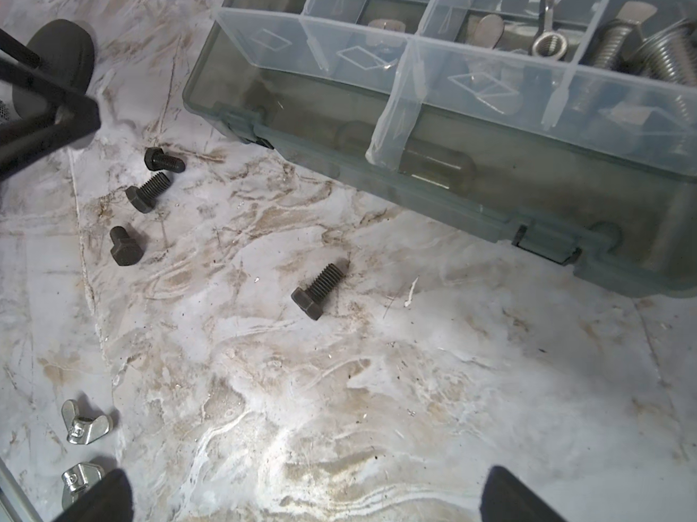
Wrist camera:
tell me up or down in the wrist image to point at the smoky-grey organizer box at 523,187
Up.

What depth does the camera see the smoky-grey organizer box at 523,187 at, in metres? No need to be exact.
About 0.20m.

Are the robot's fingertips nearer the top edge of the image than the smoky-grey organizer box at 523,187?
No.

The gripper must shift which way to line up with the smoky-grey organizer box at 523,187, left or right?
Right.

